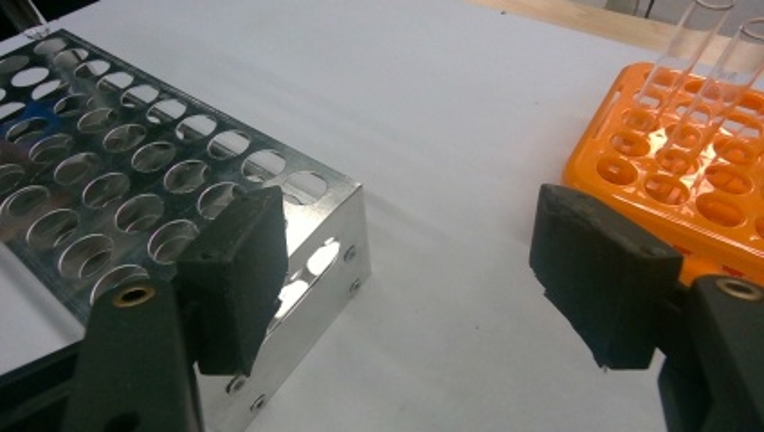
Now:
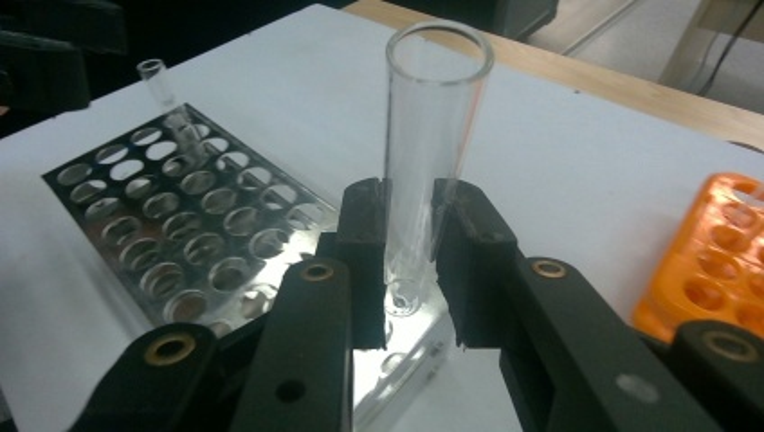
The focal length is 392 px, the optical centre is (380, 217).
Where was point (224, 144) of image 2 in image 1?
[106, 67]
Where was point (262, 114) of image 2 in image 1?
[171, 56]
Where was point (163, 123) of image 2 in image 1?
[32, 50]
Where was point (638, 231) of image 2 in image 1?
[562, 135]
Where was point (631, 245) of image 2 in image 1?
[555, 149]
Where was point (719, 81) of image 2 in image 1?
hidden
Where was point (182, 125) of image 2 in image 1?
[56, 50]
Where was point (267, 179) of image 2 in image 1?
[155, 95]
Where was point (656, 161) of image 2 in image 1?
[580, 70]
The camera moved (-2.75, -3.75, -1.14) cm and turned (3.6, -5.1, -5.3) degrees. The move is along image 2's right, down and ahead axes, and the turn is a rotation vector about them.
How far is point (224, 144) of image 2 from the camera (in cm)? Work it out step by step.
Same point in image 1: (106, 67)
Lens distortion: small
With the camera's turn undone = (106, 67) rotated by (-3.6, 5.1, 5.3) degrees = (173, 81)
Shift in y = 81 - 144 = -63 px
Pixels from centre = 81 - 217 = -136 px
Depth = (focal length * move down - pixels from centre * move ahead) / shift = (392 * (-3.75) - (-136) * (-1.14)) / (-63) = (-1470 - 155.04) / (-63) = -1625.04 / (-63) = 25.8 cm
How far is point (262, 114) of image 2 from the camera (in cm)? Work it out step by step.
Same point in image 1: (171, 56)
Lens distortion: small
With the camera's turn undone = (171, 56) rotated by (-3.6, 5.1, 5.3) degrees = (232, 74)
Shift in y = 74 - 114 = -40 px
Pixels from centre = 74 - 217 = -143 px
Depth = (focal length * move down - pixels from centre * move ahead) / shift = (392 * (-3.75) - (-143) * (-1.14)) / (-40) = (-1470 - 163.02) / (-40) = -1633.02 / (-40) = 40.8 cm
